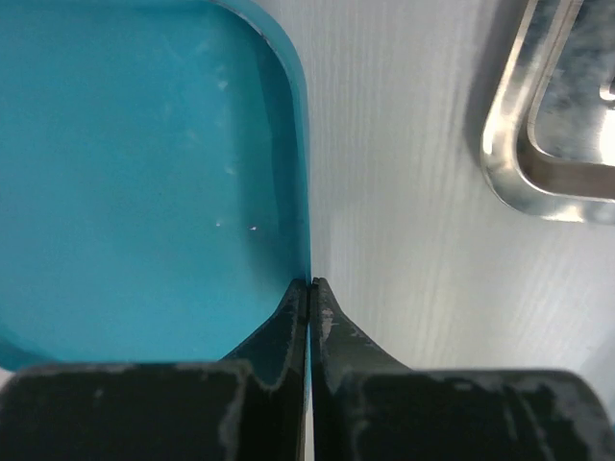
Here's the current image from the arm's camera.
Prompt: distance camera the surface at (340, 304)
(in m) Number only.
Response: 0.208

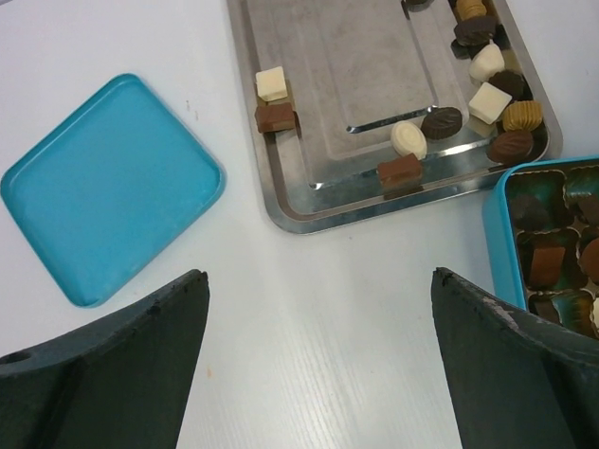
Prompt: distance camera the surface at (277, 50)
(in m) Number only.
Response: 0.418

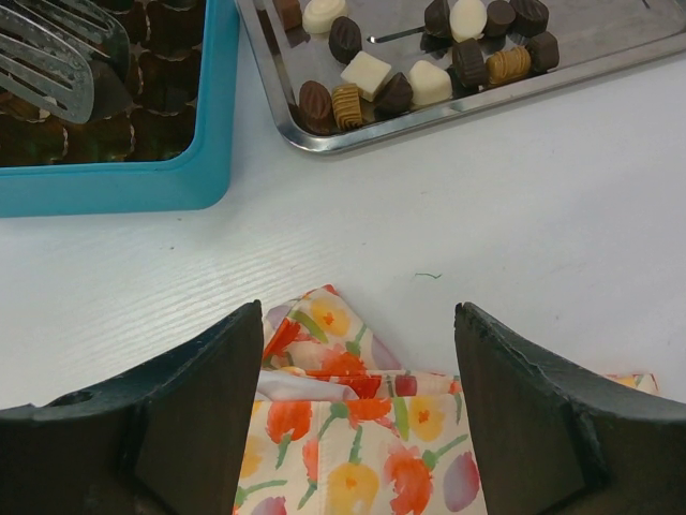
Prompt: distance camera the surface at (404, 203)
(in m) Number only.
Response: 0.316

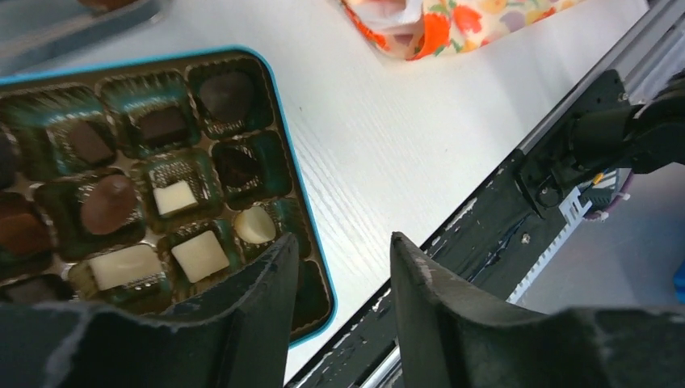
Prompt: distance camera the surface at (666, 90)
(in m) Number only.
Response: 0.298

